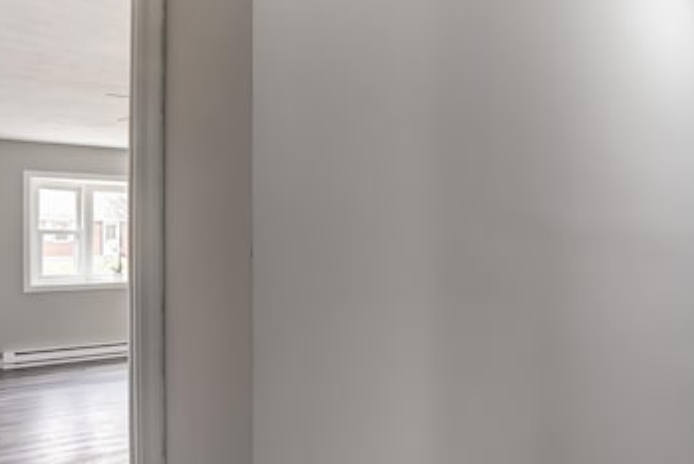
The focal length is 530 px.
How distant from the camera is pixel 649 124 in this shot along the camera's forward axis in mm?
1879

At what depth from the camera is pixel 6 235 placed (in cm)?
667

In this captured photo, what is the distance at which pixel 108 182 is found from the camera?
7243 millimetres

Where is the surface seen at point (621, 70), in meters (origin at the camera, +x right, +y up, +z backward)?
(0.97, 0.56, -1.80)

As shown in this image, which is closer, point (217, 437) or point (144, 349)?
point (217, 437)

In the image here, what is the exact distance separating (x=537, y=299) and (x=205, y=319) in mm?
937

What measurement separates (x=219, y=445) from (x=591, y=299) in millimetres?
1208

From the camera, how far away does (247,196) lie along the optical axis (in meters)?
1.15

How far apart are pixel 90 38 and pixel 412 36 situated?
2.70m

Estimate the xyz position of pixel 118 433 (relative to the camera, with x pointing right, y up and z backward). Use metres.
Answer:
(-1.65, -1.50, -4.13)

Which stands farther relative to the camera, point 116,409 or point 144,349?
point 116,409

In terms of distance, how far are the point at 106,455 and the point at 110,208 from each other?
4.27 m

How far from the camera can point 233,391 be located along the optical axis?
1199mm

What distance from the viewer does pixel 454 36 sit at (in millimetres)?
1417

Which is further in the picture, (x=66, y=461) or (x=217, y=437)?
(x=66, y=461)

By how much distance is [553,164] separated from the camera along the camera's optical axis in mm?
1596

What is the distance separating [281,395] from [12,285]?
6.60 m

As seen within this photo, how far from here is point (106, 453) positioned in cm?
372

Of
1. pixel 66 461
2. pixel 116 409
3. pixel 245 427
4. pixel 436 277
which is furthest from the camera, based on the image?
pixel 116 409

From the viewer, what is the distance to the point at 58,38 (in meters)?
3.46

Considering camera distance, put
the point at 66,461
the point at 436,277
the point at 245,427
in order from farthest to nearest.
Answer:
the point at 66,461 → the point at 436,277 → the point at 245,427

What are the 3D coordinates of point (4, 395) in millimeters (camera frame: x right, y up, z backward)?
(-3069, -1517, -5279)

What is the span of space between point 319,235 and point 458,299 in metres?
0.43
